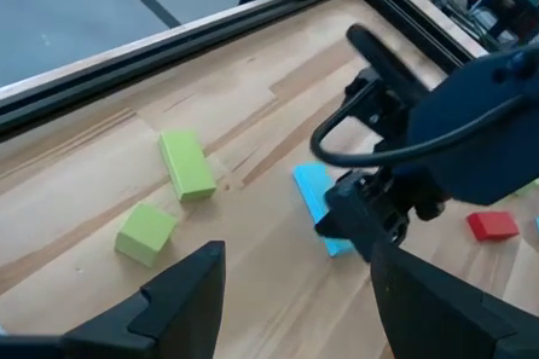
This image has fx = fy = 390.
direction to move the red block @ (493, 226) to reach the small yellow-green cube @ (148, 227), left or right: left
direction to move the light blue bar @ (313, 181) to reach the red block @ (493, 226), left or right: right
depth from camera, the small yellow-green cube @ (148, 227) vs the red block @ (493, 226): closer
